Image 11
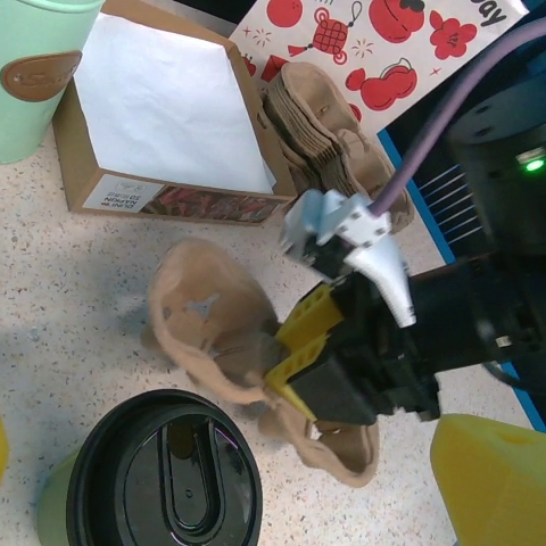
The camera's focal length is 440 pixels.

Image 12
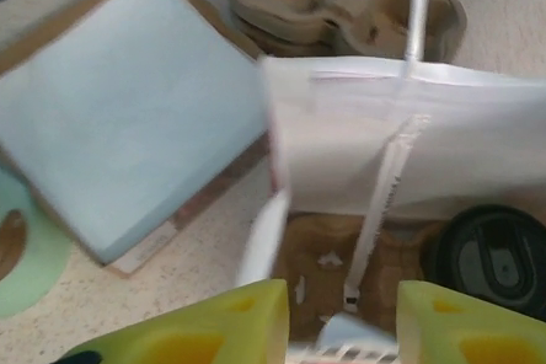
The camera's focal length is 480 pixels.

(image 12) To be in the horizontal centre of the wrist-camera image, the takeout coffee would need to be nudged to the left.
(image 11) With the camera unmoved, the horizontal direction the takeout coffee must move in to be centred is right.
